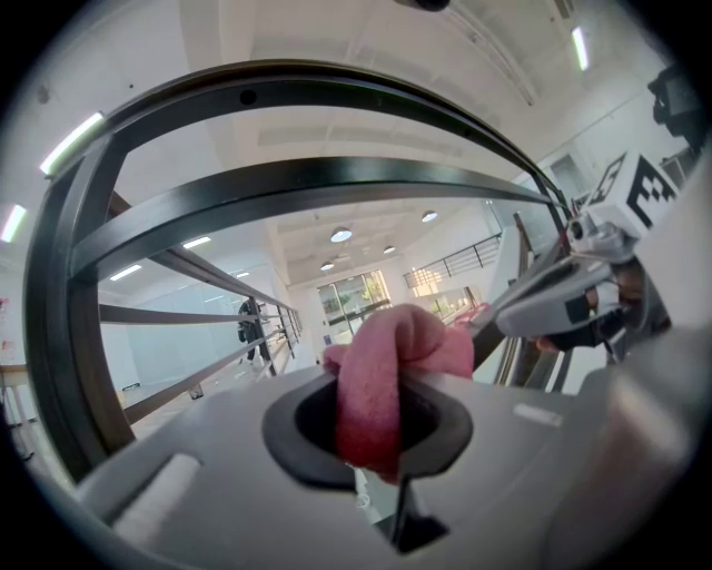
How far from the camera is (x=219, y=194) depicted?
8.3cm

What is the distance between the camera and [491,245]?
4353mm

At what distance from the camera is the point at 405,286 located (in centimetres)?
770.2

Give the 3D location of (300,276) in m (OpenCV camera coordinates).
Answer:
(-2.391, -0.091, 6.771)

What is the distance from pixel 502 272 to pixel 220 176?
3.80 m

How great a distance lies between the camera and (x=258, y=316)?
1126mm

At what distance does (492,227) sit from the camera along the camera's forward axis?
422.7 cm

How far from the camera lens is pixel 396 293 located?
758.5cm

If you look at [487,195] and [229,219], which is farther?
[487,195]

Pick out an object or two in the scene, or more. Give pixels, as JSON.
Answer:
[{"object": "cloth", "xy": [383, 390]}]

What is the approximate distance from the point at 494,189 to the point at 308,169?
29.6 centimetres

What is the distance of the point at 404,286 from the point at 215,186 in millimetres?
7944

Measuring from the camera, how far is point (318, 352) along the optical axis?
656.8 cm

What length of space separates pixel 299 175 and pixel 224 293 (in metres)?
4.92

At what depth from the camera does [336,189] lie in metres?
0.12

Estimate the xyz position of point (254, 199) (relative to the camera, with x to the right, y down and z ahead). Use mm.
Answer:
(-68, -52, 93)

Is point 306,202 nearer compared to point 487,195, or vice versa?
point 306,202

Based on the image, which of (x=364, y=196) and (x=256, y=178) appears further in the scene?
(x=364, y=196)
